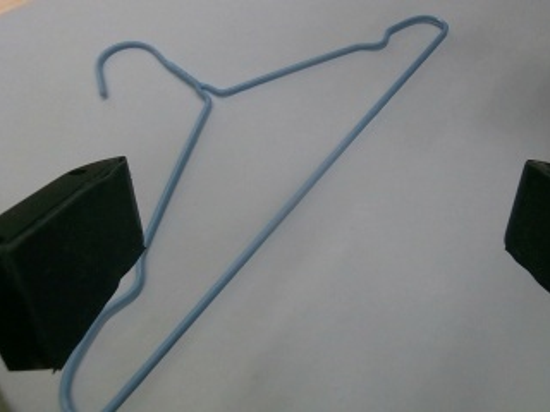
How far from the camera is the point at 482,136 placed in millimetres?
273

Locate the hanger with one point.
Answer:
(289, 206)

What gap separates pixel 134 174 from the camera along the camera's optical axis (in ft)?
0.84

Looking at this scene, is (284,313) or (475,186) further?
(475,186)

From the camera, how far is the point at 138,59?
306mm

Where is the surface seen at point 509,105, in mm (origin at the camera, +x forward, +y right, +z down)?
(288, 190, -82)

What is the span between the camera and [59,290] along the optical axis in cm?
6.6

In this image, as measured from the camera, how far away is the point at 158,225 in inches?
9.40

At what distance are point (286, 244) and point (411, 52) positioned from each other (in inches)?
8.23

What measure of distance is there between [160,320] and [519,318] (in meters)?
0.21

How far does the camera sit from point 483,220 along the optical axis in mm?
241

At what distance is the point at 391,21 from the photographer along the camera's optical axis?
332 millimetres

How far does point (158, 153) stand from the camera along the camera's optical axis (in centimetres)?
26.4

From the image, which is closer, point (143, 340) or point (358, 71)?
point (143, 340)

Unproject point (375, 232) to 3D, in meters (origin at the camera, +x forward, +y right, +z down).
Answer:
(0.237, 0.065, 0.017)

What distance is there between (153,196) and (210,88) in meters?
0.10

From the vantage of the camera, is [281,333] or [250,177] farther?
[250,177]

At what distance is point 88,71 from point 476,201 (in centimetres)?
30.6
